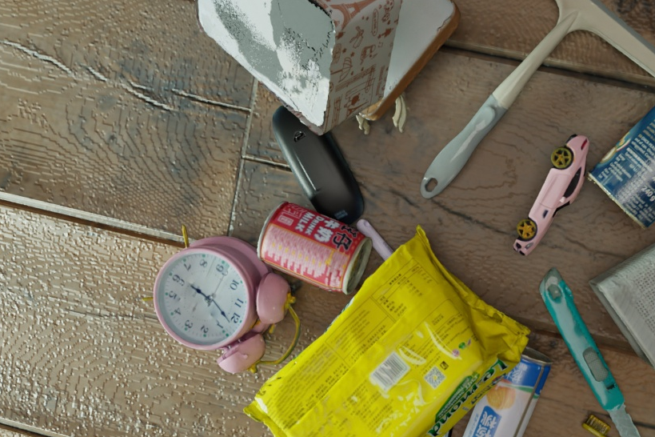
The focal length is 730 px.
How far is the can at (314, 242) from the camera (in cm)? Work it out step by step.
Edges: (263, 225), (365, 268)
Real span ≈ 10.8 cm
Apparent span = √((365 - 263)² + (268 - 225)²) = 111 px
Distance from the camera = focal length · real span / apparent span = 730 · 10.8 / 111 = 71.0 cm
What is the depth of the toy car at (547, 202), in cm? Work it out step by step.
Edges: (584, 135), (526, 255)
Real span ≈ 12.3 cm
Apparent span = √((584 - 526)² + (255 - 135)²) = 133 px
Distance from the camera = focal length · real span / apparent span = 730 · 12.3 / 133 = 67.5 cm
